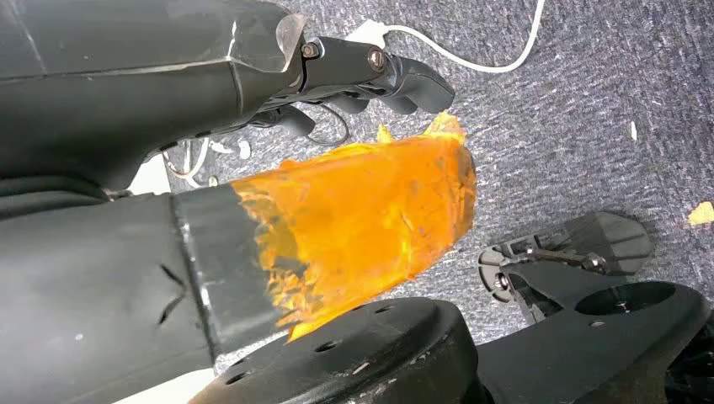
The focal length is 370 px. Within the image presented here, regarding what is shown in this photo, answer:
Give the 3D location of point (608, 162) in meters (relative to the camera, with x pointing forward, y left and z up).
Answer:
(0.456, -0.317, 0.053)

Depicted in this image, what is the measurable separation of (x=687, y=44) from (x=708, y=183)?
0.515ft

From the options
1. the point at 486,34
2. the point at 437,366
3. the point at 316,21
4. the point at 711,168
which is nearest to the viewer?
the point at 437,366

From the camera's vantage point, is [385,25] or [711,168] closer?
[711,168]

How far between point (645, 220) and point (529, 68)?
0.243 m

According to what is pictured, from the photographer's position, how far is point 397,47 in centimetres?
59.8

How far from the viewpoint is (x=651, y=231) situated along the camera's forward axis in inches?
17.23

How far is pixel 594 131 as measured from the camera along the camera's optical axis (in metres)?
0.462

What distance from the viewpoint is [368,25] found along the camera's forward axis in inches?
24.56

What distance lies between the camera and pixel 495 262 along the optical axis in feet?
1.775

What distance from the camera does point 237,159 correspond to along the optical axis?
2.827 feet

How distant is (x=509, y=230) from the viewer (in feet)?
1.757

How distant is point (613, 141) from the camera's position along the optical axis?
0.450m

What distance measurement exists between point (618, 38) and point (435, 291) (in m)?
0.435

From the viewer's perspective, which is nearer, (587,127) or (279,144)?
(587,127)

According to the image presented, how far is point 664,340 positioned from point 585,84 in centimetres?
42.7

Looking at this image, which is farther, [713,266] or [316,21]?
[316,21]

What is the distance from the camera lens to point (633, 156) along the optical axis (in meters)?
0.440

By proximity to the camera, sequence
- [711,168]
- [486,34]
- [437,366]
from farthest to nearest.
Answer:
[486,34] → [711,168] → [437,366]

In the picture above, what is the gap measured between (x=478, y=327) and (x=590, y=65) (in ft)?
1.342

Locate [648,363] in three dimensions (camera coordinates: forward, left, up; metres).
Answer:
(0.122, -0.099, -0.054)

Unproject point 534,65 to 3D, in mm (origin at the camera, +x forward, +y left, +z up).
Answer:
(493, -241, 190)

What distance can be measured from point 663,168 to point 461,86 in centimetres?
27.5
